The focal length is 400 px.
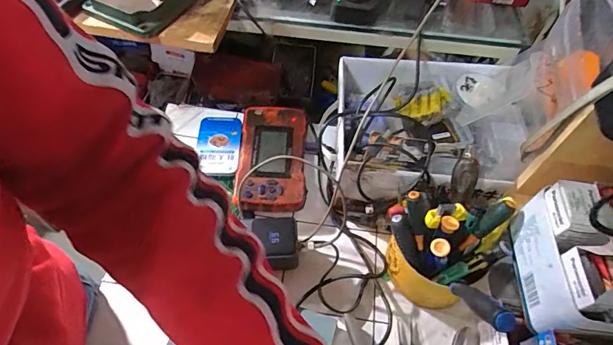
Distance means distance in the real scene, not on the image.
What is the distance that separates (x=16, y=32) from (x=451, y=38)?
512 millimetres

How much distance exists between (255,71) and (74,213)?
57.6cm

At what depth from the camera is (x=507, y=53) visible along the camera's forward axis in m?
0.56

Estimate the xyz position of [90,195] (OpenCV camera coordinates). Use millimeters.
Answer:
(-136, 14, 253)

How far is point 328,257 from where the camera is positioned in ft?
1.74

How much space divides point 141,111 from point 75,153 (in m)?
0.06

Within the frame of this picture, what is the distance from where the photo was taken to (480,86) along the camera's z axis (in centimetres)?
55.7

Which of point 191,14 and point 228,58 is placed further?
point 228,58

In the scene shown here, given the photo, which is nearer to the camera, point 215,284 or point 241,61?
point 215,284

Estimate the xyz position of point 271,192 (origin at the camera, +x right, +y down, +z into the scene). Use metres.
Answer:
(-0.047, 0.026, 0.540)

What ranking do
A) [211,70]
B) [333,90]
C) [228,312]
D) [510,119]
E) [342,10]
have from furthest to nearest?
[333,90]
[211,70]
[342,10]
[510,119]
[228,312]

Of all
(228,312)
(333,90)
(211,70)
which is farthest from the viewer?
(333,90)

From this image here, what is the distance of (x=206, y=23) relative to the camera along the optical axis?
0.52 m

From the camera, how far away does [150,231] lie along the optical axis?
267mm

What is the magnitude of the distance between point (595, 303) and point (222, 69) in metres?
0.66

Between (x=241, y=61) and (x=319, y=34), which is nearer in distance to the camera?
(x=319, y=34)

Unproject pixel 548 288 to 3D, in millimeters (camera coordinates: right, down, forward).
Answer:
(218, 104, 366)

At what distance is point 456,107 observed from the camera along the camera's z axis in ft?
1.76

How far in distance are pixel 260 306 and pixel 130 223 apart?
0.341 ft

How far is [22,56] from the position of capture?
0.20 metres

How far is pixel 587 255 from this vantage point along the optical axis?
1.109 feet

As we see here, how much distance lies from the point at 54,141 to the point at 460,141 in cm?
45.2

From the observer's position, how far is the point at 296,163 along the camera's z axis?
561mm
